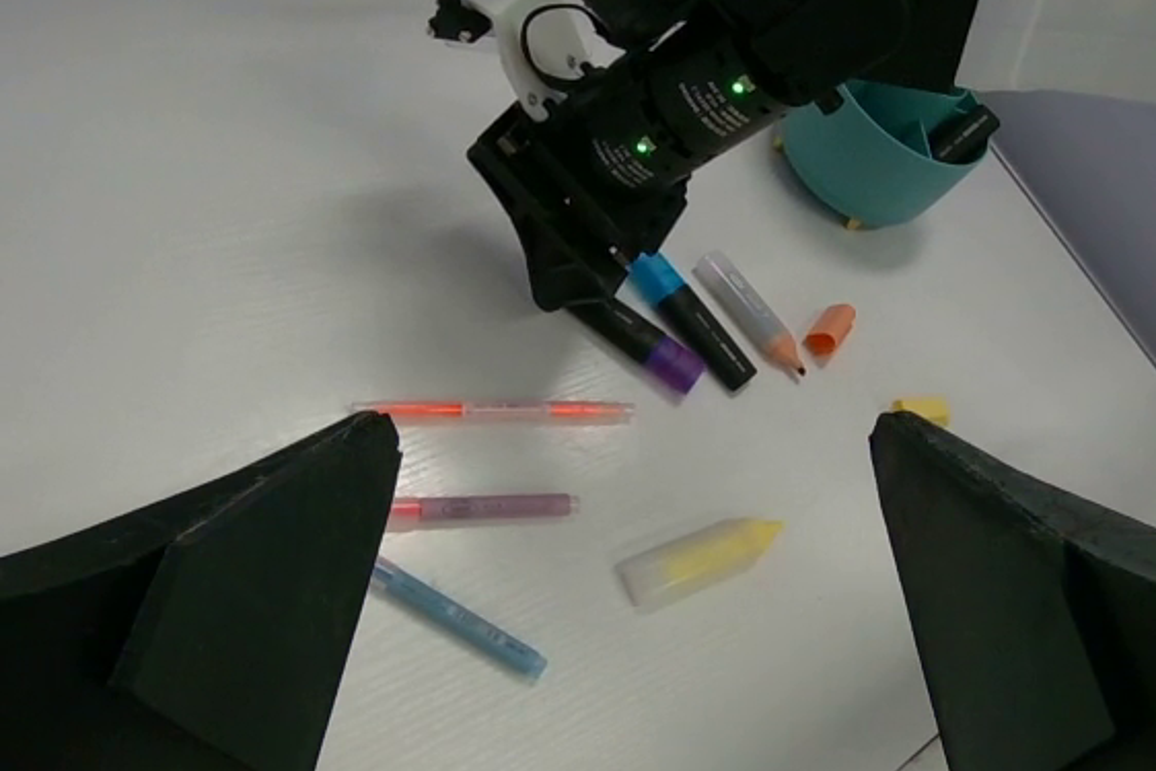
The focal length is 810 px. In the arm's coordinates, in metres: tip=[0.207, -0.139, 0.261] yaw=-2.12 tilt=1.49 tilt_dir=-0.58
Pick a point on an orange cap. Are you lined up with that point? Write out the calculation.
Orange cap: at (834, 325)
Going straight down, the gripper lands at: (405, 683)
Offset right in the image ≈ 0.241 m
Offset up in the image ≈ 0.246 m
Image right, in the arm's axes = (cos(yaw), sin(yaw)) = (cos(-2.12), sin(-2.12)) = (-0.522, -0.853)
Image up, in the arm's axes = (-sin(yaw), cos(yaw)) = (0.853, -0.522)
Move = offset right × image right + offset up × image up = 0.241 × (-0.522, -0.853) + 0.246 × (0.853, -0.522) = (0.084, -0.334) m
Goal = tip + move = (0.207, -0.139) + (0.084, -0.334) = (0.291, -0.473) m
Length of the move = √(0.084² + (-0.334)²) = 0.344 m
Lined up (within 0.02 m)? 0.344 ≥ 0.02, so no
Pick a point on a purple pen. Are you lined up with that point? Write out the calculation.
Purple pen: at (474, 506)
Going straight down, the gripper lands at: (405, 683)
Offset right in the image ≈ 0.017 m
Offset up in the image ≈ 0.081 m
Image right, in the arm's axes = (cos(yaw), sin(yaw)) = (cos(-2.12), sin(-2.12)) = (-0.522, -0.853)
Image up, in the arm's axes = (-sin(yaw), cos(yaw)) = (0.853, -0.522)
Move = offset right × image right + offset up × image up = 0.017 × (-0.522, -0.853) + 0.081 × (0.853, -0.522) = (0.060, -0.057) m
Goal = tip + move = (0.207, -0.139) + (0.060, -0.057) = (0.267, -0.196) m
Length of the move = √(0.060² + (-0.057)²) = 0.083 m
Lined up (within 0.02 m)? 0.083 ≥ 0.02, so no
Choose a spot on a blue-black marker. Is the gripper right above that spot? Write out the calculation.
Blue-black marker: at (661, 284)
Going straight down, the gripper lands at: (405, 683)
Offset right in the image ≈ 0.113 m
Offset up in the image ≈ 0.243 m
Image right, in the arm's axes = (cos(yaw), sin(yaw)) = (cos(-2.12), sin(-2.12)) = (-0.522, -0.853)
Image up, in the arm's axes = (-sin(yaw), cos(yaw)) = (0.853, -0.522)
Move = offset right × image right + offset up × image up = 0.113 × (-0.522, -0.853) + 0.243 × (0.853, -0.522) = (0.148, -0.223) m
Goal = tip + move = (0.207, -0.139) + (0.148, -0.223) = (0.355, -0.362) m
Length of the move = √(0.148² + (-0.223)²) = 0.268 m
Lined up (within 0.02 m)? 0.268 ≥ 0.02, so no
